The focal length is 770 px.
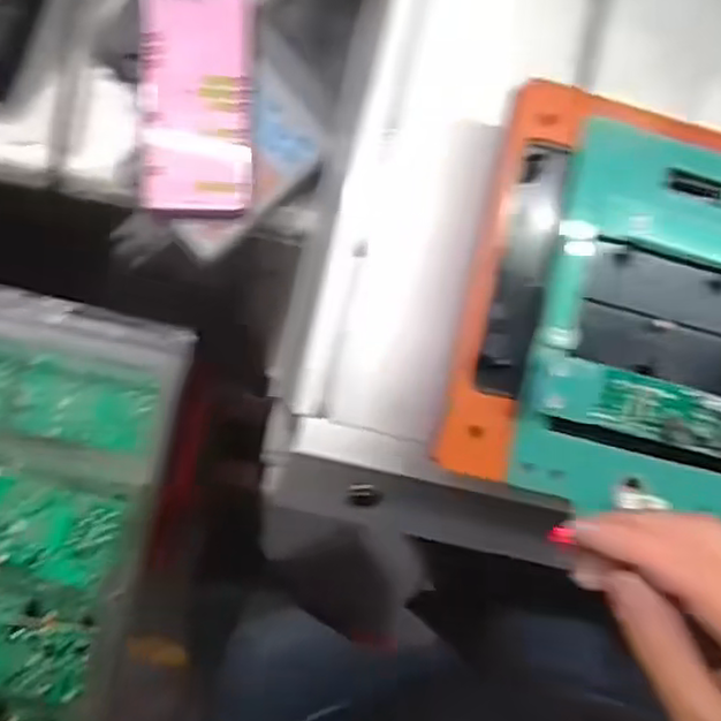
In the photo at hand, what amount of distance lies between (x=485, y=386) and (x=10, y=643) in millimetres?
377

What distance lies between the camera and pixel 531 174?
0.387m

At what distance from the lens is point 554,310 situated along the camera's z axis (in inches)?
15.16

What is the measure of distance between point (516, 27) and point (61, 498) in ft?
1.391

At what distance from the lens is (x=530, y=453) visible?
0.389 m

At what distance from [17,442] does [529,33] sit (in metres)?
0.463

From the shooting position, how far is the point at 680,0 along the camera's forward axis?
1.475ft

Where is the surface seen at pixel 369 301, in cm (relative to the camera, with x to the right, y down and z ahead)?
(0.4, -3.5, 43.1)

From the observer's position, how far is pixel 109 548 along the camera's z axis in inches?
21.56

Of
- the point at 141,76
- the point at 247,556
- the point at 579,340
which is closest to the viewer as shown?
the point at 579,340

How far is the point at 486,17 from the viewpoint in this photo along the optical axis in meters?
0.433

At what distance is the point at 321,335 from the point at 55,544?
25.7 centimetres

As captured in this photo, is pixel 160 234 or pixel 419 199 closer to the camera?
pixel 419 199

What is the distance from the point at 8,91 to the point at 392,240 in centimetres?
30.2

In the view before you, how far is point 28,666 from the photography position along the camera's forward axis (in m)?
0.530

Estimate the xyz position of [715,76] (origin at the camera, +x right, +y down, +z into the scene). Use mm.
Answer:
(205, -167, 454)

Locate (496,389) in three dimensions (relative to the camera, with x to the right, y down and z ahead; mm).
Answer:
(66, 13, 387)

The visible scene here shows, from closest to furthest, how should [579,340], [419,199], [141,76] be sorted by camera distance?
[579,340]
[419,199]
[141,76]

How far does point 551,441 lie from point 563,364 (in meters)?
0.040

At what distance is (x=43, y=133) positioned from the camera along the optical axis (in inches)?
20.46

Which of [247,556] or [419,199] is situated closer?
[419,199]

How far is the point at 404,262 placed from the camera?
0.431 m

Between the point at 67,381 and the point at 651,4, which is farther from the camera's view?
the point at 67,381
